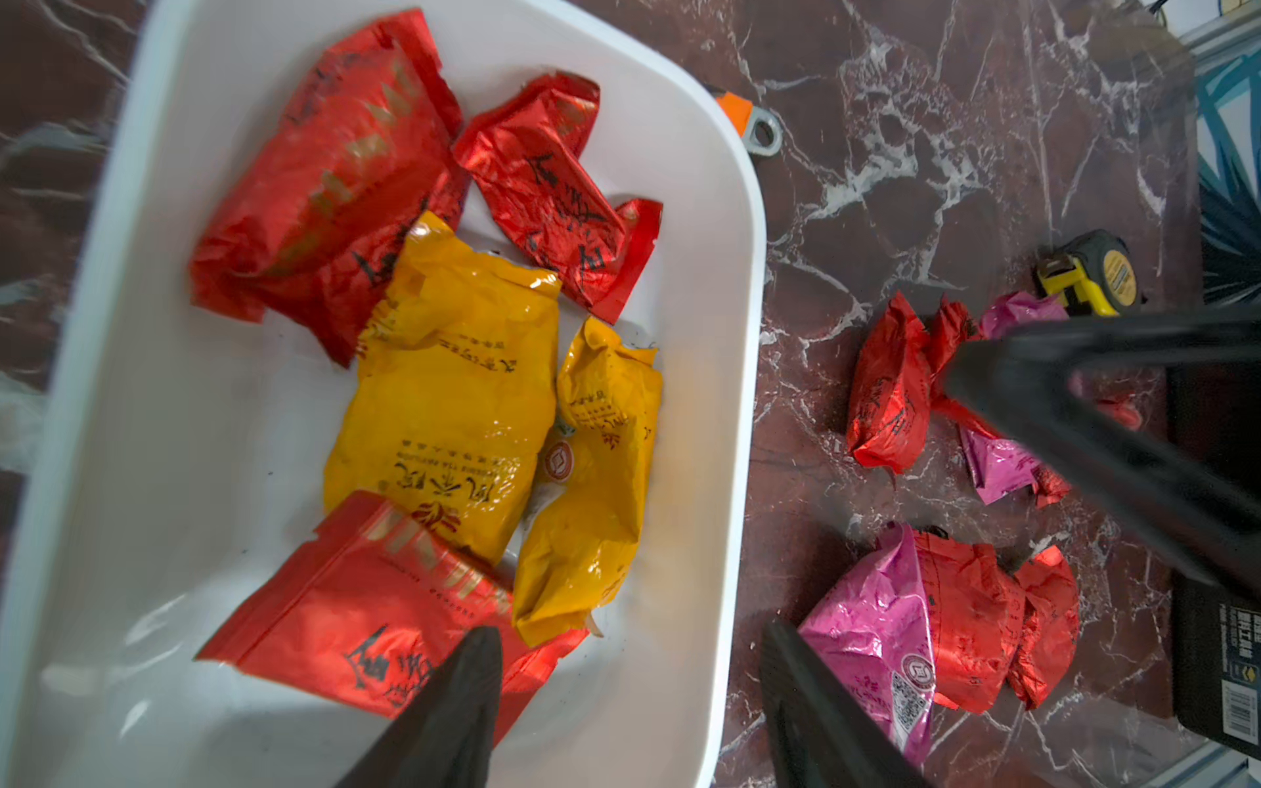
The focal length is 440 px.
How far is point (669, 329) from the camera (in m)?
0.195
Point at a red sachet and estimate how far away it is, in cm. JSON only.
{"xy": [519, 146], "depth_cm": 14.6}
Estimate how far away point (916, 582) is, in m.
0.208
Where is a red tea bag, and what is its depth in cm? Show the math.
Position in the image: (304, 236)
Opposite edges: (275, 309), (439, 60)
Size in the image = sqrt((439 - 275)^2 + (309 - 60)^2) = 298 px
True size: about 8.3 cm
Depth = focal length * true size / size in the image = 440 * 8.3 / 298 = 12.3 cm
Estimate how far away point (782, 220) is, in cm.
24.5
